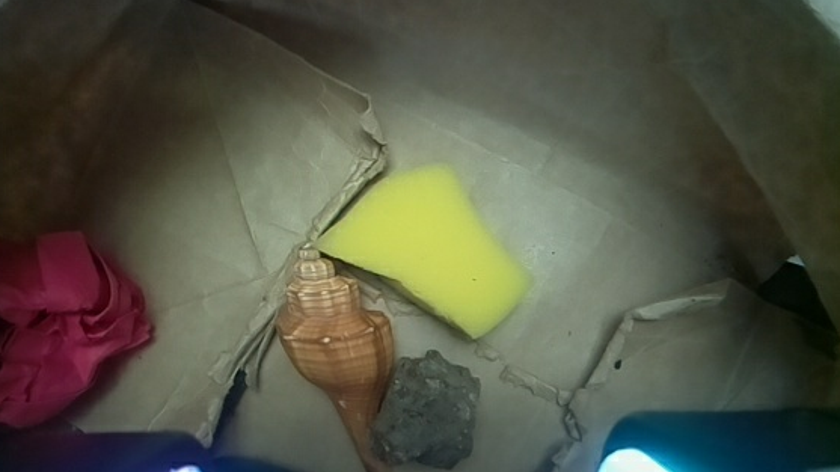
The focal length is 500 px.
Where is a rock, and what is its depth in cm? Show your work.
Pixel: (424, 422)
Edges: (419, 461), (434, 350)
Span in the image = √((434 - 419)² + (461 - 350)²) = 112 px
Real span ≈ 3.4 cm
Distance from the camera = focal length · real span / span in the image = 500 · 3.4 / 112 = 15.2 cm
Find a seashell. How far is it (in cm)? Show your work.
Pixel: (338, 341)
Edges: (318, 385), (391, 337)
Span in the image = √((391 - 318)² + (385 - 337)²) = 87 px
Real span ≈ 2.7 cm
Distance from the camera = focal length · real span / span in the image = 500 · 2.7 / 87 = 15.5 cm
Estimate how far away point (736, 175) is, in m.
0.157
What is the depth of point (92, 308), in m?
0.142
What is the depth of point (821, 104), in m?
0.096
